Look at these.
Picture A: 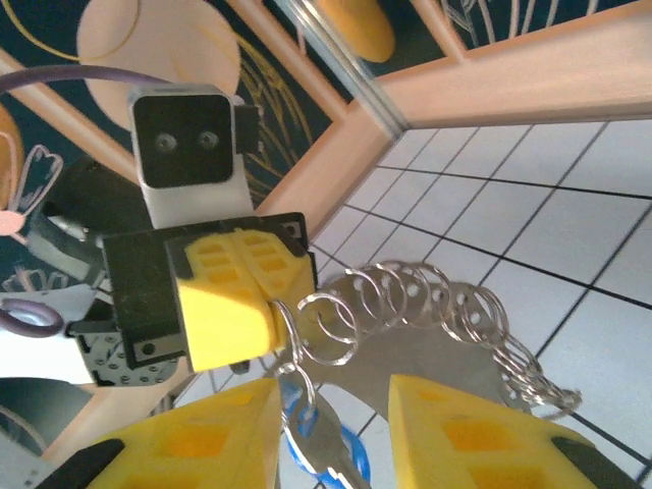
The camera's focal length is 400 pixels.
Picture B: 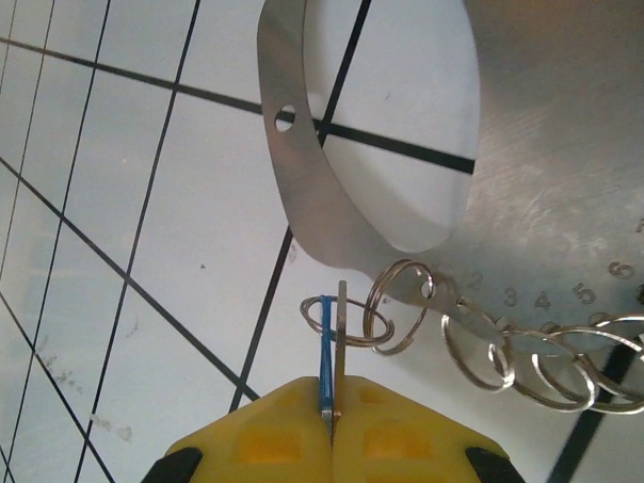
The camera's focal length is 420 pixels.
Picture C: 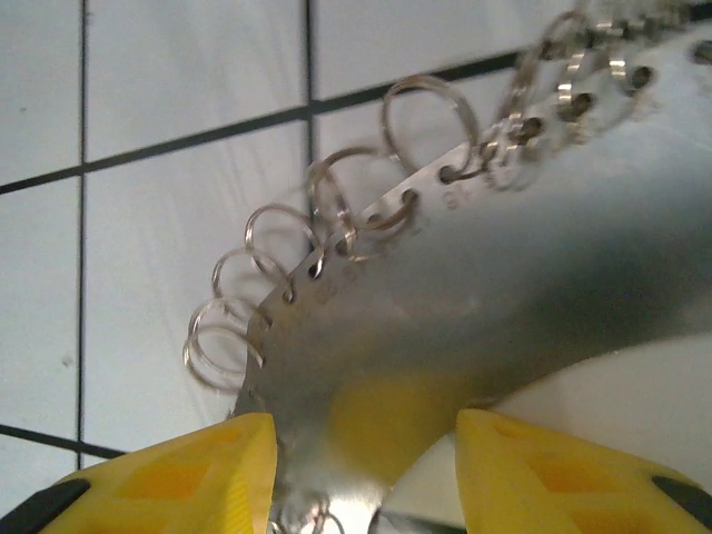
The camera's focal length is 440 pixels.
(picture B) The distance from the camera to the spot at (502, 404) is 101 mm.
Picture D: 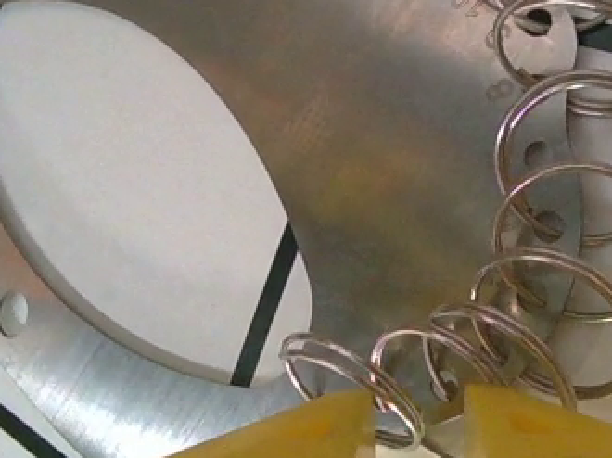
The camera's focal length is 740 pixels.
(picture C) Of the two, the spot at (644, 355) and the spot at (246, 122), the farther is the spot at (246, 122).
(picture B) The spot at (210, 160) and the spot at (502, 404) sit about 143 mm from each other.
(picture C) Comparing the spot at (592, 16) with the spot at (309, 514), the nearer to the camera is the spot at (592, 16).
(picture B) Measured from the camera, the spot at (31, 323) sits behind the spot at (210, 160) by 122 mm.
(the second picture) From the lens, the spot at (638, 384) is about 85 mm away.
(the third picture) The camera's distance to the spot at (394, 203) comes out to 101 mm.
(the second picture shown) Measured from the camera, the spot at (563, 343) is 92 mm away.
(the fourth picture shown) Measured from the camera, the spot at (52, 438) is 149 mm away.
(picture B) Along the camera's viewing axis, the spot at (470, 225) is 109 mm out.
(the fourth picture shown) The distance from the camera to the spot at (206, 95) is 136 mm.
